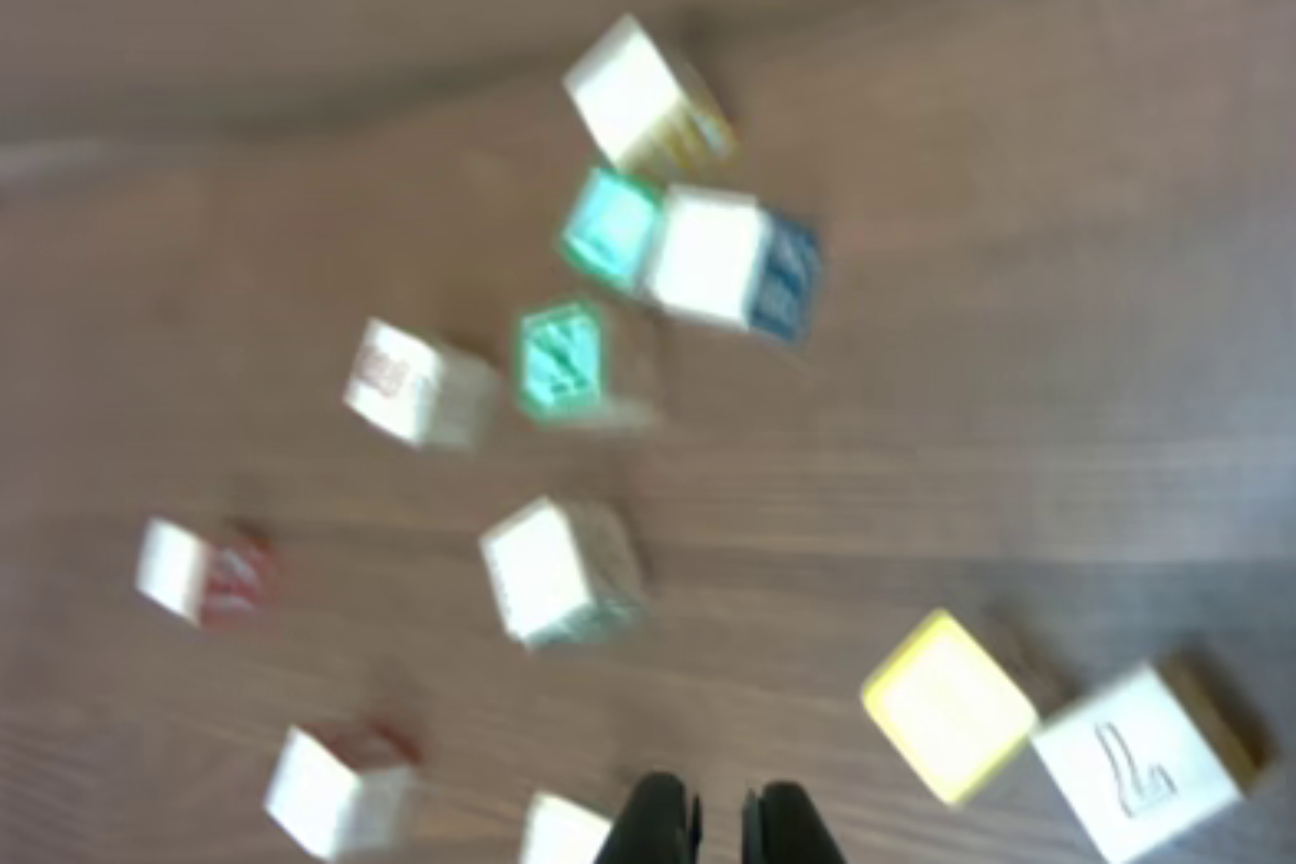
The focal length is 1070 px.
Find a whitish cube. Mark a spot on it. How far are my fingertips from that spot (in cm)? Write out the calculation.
Where the fingertips would meet: pixel (746, 833), depth ≈ 9.5 cm
Whitish cube: pixel (423, 390), depth ≈ 34.1 cm
Ahead = object depth − fingertip depth = 34.1 − 9.5 = 24.6 cm
Right of the fingertips ≈ -10.3 cm
Down from the fingertips ≈ -5.1 cm
Total distance = √(ahead² + right² + down²) = √(24.6² + (-10.3)² + (-5.1)²) = 27.2 cm
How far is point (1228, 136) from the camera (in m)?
0.252
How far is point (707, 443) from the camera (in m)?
0.318
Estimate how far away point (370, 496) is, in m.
0.394
